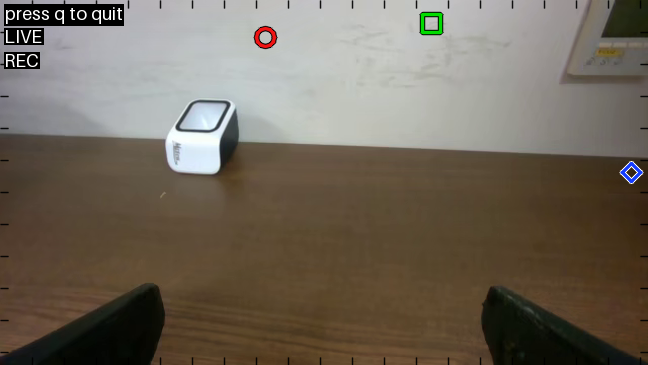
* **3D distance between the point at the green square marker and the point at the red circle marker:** 271 millimetres.
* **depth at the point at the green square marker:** 515 millimetres.
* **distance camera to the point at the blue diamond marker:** 533 millimetres.
